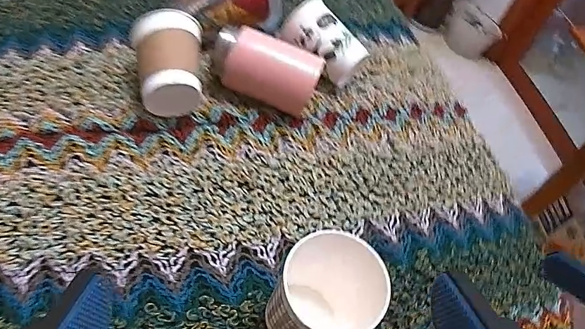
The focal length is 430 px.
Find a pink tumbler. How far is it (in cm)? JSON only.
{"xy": [255, 65], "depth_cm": 40.3}
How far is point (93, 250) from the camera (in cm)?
31.4
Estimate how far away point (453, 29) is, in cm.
183.9
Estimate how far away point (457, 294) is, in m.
0.097
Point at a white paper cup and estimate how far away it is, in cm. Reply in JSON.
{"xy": [334, 287], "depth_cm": 26.6}
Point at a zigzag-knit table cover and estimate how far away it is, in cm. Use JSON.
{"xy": [32, 170], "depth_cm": 33.8}
